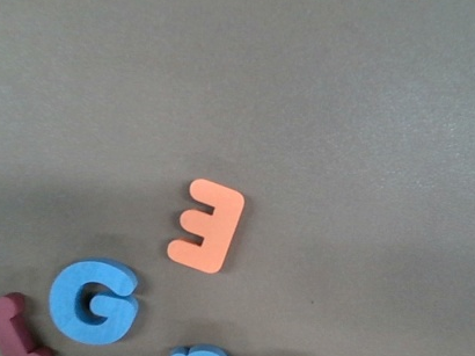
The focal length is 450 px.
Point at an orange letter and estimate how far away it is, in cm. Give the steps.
Pixel: (207, 225)
Edges: (191, 267), (221, 186)
Span in the image = sqrt((221 - 191)**2 + (267 - 186)**2) = 86 px
Actual span ~ 3.1 cm
Distance from the camera = focal length * actual span / span in the image = 450 * 3.1 / 86 = 16.2 cm
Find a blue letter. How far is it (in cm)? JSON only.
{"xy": [94, 302], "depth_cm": 16.4}
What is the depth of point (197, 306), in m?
0.172
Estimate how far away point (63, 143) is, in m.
0.164
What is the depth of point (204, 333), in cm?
17.3
